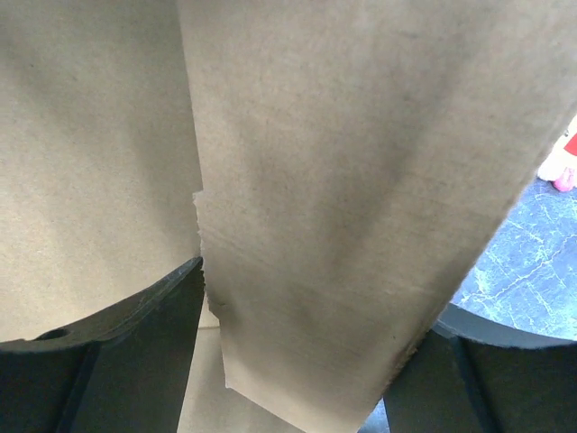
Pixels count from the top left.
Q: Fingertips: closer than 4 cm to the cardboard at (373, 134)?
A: No
